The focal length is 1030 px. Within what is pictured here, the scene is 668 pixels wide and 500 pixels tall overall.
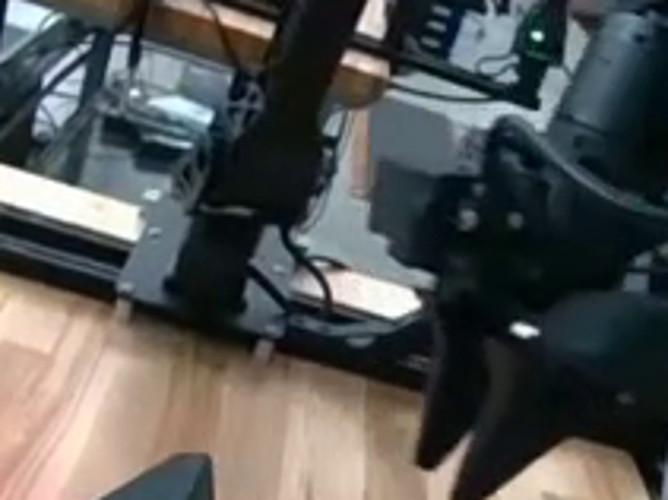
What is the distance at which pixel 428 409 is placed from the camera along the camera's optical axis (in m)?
0.44

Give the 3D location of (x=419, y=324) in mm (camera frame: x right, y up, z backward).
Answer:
(66, -58, -785)

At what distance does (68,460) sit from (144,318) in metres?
0.19

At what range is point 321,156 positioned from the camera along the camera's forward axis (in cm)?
72.0

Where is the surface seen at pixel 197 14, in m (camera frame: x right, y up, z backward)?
(-0.225, 0.391, -1.766)

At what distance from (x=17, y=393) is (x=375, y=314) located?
1.000 ft

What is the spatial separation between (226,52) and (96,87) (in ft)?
3.36

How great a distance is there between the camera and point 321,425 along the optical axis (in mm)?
707

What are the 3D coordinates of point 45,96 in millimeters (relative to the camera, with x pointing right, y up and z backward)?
(-650, 343, -2393)

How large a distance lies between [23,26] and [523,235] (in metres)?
1.80

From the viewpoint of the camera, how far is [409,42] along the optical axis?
1994mm

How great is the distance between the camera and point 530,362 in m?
0.37

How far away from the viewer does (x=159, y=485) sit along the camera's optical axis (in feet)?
0.31

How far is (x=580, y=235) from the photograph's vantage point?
1.261 feet

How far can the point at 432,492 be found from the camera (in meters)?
0.67

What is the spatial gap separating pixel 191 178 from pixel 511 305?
390 millimetres

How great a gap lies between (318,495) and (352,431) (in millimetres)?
85

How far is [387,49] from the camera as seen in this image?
1923 mm
